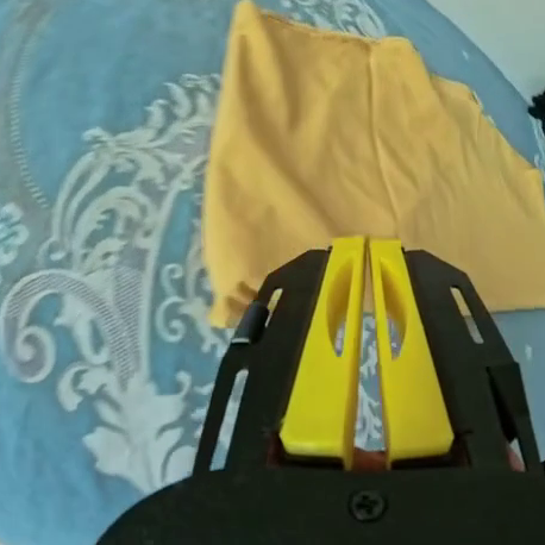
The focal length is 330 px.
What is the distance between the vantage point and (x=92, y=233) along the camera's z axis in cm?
27.5

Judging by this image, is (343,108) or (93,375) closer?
(93,375)

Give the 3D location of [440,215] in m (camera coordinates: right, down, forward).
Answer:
(0.265, -0.090, 0.478)

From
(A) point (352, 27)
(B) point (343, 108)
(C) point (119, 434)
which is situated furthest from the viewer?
(A) point (352, 27)

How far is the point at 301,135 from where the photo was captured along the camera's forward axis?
38.9cm

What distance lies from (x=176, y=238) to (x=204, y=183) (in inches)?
2.59

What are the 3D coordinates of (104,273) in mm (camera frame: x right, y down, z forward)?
(-144, 2, 272)

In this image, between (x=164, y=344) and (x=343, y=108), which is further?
(x=343, y=108)

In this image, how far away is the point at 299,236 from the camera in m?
0.33

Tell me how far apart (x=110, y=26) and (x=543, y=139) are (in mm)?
1356

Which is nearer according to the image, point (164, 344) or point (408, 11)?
point (164, 344)

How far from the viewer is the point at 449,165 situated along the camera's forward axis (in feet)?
1.73

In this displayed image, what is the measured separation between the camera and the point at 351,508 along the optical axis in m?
0.05

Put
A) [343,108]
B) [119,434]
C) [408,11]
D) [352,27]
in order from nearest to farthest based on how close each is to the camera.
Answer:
[119,434] < [343,108] < [352,27] < [408,11]

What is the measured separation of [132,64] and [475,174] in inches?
24.47

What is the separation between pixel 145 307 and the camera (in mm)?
279

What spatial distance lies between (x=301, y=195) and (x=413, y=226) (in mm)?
192

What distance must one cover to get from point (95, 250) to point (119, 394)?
11.7cm

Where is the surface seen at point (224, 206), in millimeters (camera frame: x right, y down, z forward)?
(-46, -60, 311)

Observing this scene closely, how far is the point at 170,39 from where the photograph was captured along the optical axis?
359 mm

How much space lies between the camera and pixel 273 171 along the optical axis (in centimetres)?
34.0

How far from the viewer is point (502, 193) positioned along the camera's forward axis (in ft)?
1.96

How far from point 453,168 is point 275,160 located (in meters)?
0.38
